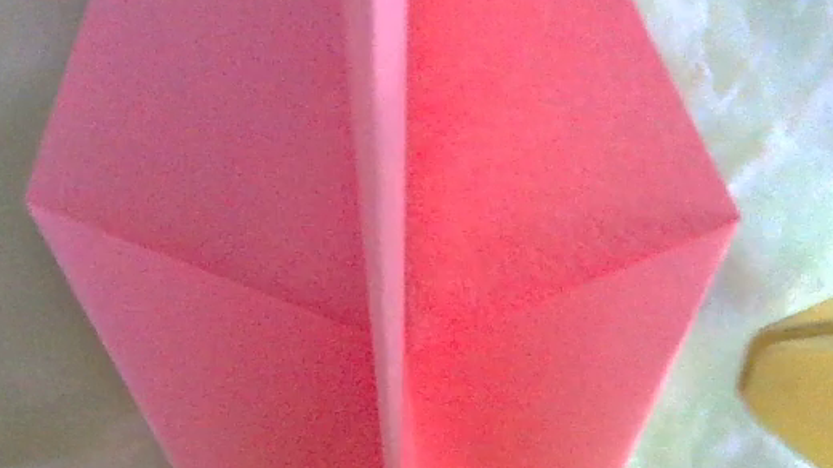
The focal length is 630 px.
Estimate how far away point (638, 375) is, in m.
0.09
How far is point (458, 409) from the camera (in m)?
0.09
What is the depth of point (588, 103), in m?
0.08
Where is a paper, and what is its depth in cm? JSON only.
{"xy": [452, 247], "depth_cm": 8.1}
